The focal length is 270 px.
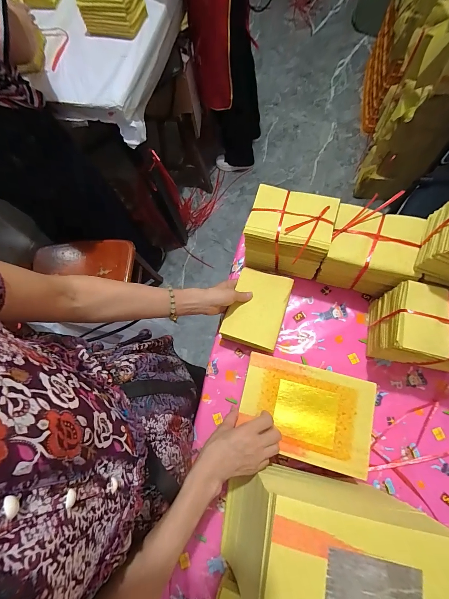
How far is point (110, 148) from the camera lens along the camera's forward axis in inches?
42.72

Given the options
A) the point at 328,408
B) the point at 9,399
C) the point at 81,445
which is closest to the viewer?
the point at 9,399

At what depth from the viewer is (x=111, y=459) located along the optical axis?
260 millimetres

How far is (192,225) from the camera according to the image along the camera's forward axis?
5.073 ft

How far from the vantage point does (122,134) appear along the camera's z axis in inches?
31.73

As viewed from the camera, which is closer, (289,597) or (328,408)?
(289,597)

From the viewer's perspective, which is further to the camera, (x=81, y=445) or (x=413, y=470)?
(x=413, y=470)

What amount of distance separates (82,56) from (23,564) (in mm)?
1259

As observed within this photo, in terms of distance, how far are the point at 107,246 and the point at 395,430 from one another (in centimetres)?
110.9

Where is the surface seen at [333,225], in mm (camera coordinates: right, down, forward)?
(207, -140, 510)

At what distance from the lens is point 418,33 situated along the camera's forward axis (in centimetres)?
99.7

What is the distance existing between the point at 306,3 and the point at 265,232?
2.303 m

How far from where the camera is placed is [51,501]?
0.194 metres

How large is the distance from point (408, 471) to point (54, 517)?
585mm

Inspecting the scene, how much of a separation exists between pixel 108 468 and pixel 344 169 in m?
1.746

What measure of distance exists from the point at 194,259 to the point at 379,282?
109.8cm

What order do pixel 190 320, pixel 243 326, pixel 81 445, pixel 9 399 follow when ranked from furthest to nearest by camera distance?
pixel 190 320 → pixel 243 326 → pixel 81 445 → pixel 9 399

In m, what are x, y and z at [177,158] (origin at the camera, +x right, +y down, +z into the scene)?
(-0.246, -0.737, 1.411)

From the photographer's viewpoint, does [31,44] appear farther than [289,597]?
Yes

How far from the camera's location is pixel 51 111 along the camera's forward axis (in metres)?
0.808

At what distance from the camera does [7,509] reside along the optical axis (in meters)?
0.166

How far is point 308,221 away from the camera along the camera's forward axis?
0.503 metres

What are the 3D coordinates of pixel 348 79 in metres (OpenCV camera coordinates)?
(0.762, -1.346, 1.647)
